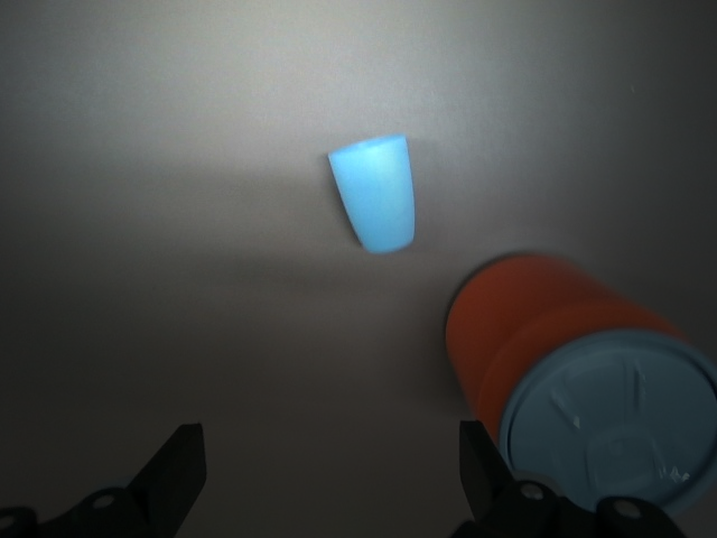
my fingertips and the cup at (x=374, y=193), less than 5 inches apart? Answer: No.
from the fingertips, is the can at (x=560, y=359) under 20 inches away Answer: Yes.
